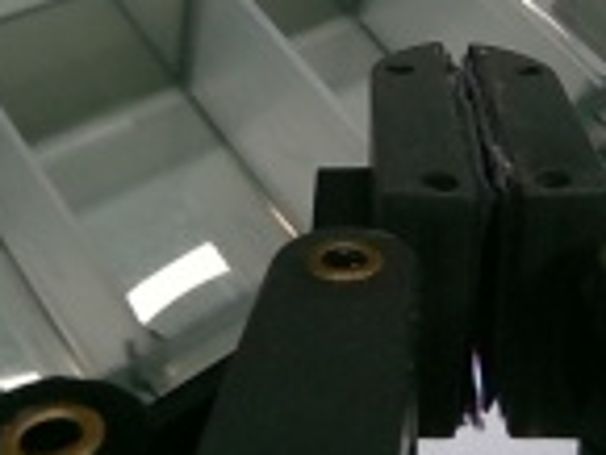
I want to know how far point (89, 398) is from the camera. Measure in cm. Approximately 6.7 centimeters.
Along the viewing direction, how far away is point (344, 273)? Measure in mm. Looks like 73 millimeters.
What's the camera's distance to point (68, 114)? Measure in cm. 18.5 centimeters or so.
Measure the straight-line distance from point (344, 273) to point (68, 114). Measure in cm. It's about 12.5 centimeters.
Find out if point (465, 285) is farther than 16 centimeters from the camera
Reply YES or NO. NO
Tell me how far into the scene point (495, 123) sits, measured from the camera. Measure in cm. The camera is 9.1 centimeters from point (495, 123).
